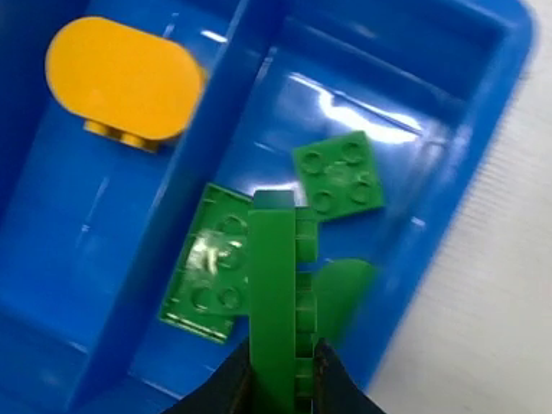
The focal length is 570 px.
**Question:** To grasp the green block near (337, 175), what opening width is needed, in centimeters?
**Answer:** About 3.1cm across.

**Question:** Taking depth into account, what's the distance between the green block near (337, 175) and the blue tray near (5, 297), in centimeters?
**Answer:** approx 16.7cm

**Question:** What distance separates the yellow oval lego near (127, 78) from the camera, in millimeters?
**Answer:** 218mm.

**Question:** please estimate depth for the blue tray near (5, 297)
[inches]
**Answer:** I'd say 10.4in.

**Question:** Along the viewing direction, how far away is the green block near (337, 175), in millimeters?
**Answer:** Roughly 231mm from the viewpoint.

